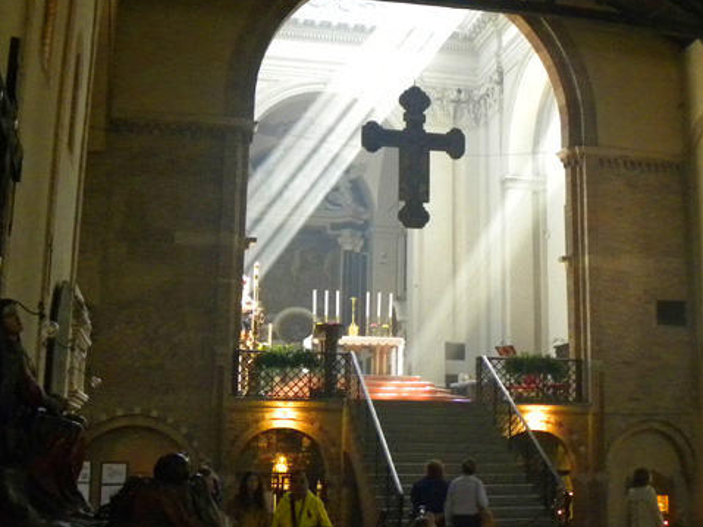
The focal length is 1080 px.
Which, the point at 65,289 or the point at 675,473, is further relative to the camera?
the point at 675,473

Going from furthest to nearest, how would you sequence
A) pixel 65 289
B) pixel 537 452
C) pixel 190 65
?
pixel 190 65 > pixel 537 452 > pixel 65 289

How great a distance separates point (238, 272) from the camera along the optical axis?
1877 centimetres

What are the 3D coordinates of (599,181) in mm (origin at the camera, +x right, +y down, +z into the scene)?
(4726, -1565, 20288)

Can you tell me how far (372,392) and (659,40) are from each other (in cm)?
906

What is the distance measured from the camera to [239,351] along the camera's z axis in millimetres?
18485

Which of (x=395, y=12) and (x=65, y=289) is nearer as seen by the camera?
(x=65, y=289)

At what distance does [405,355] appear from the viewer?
29692 millimetres

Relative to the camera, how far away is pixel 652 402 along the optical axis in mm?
19691

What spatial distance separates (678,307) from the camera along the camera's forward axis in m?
20.2

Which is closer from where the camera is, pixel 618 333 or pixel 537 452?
pixel 537 452

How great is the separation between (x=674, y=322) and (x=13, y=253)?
14.6m

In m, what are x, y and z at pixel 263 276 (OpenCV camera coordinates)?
(-2.76, 0.41, 34.16)

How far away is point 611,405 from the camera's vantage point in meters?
19.5

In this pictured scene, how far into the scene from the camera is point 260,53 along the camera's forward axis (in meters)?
19.4

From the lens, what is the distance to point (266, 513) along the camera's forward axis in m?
10.9

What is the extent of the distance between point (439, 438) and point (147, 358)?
5.01 m

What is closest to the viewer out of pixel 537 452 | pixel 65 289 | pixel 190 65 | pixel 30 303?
pixel 30 303

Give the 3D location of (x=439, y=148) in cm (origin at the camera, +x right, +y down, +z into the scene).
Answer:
(155, -201, 1881)

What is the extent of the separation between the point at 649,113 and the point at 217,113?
8373 mm

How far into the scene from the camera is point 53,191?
10.9 m

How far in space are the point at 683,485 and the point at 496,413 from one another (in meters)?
4.12

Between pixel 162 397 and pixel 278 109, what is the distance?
16.5m
